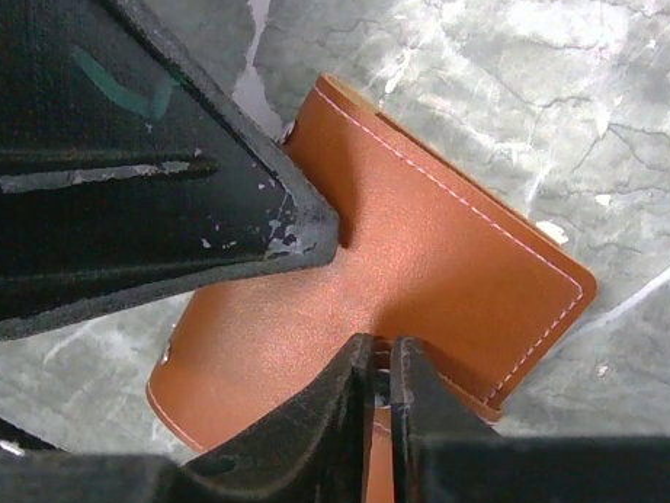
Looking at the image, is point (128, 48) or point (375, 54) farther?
point (375, 54)

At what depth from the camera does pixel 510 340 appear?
0.143 metres

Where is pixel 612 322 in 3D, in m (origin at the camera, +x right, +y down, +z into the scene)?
(0.069, 0.017, 0.148)

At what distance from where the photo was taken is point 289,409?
0.098 metres

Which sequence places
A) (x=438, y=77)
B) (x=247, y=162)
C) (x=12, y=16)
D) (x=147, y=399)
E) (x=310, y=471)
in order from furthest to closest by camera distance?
(x=147, y=399)
(x=438, y=77)
(x=247, y=162)
(x=12, y=16)
(x=310, y=471)

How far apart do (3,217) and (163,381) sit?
0.084 metres

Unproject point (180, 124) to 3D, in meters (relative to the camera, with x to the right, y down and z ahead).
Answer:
(-0.027, -0.022, 0.115)

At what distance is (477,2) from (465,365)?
3.28 inches

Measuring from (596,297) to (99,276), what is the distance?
110 mm

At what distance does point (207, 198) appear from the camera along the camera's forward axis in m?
0.123

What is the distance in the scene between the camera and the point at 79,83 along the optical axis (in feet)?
0.346

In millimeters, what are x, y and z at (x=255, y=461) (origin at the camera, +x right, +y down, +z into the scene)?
(-10, 26, 77)

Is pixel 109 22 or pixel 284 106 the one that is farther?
pixel 284 106

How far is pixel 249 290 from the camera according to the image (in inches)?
6.46

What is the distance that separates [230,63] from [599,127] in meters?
0.091

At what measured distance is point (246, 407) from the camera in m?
0.172

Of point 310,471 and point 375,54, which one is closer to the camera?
point 310,471

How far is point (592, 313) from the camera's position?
15.0 cm

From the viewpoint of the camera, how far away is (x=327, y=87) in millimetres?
145

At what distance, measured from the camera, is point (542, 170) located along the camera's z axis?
0.475 ft

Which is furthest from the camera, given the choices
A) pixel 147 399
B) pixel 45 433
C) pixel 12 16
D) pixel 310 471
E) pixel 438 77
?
pixel 45 433

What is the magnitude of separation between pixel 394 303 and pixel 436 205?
26 millimetres

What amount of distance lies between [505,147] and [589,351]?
0.055 meters
